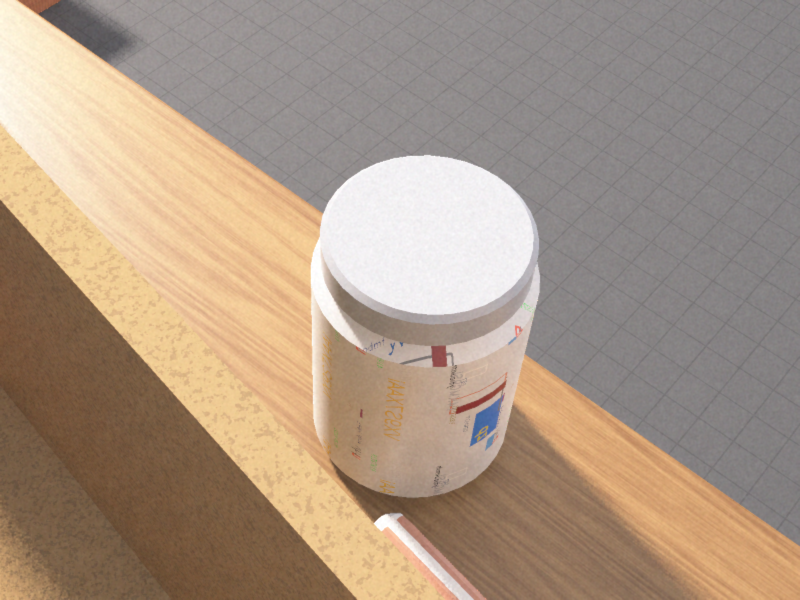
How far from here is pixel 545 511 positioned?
0.421 m

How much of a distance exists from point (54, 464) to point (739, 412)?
0.933 meters

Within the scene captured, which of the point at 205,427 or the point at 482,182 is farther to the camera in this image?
the point at 482,182

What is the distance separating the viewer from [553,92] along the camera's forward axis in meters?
1.497

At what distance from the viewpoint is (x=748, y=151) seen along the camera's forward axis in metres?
1.450

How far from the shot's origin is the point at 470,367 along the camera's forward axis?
35.3 centimetres

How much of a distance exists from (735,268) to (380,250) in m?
1.062

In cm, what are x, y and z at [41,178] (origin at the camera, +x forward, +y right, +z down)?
(27.9, -8.6, -2.9)

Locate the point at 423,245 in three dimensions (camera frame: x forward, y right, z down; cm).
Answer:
(35.1, 0.7, -1.6)

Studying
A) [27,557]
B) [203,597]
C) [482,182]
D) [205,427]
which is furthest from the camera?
[27,557]

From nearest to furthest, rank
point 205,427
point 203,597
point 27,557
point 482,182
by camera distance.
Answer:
1. point 205,427
2. point 203,597
3. point 482,182
4. point 27,557

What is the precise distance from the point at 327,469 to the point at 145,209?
148mm

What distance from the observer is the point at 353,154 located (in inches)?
55.64

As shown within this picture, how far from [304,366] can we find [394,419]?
8.8 cm

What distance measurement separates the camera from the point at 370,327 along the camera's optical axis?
34.5 cm

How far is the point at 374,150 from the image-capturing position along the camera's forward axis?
141.9cm

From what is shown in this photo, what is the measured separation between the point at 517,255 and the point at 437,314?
3.4 cm

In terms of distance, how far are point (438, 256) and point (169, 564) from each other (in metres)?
0.126

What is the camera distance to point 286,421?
43.8 cm

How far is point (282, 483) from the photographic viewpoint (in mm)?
233

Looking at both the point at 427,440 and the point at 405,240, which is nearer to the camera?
the point at 405,240

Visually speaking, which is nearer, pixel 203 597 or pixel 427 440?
pixel 203 597

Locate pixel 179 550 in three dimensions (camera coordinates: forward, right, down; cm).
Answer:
(33.3, -6.3, 7.2)
